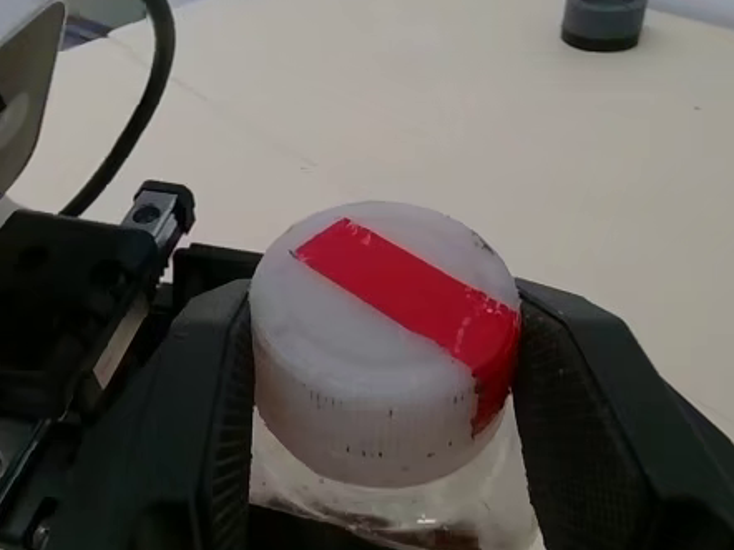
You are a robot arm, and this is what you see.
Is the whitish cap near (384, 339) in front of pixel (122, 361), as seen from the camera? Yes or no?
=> Yes
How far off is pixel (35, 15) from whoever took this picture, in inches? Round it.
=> Approximately 4 inches
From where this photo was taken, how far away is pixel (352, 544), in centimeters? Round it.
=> Approximately 12 centimeters
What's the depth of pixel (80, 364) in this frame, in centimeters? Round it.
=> Approximately 11 centimeters
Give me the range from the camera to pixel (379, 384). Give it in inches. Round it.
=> Approximately 3 inches
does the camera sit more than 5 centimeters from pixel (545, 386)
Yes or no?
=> Yes
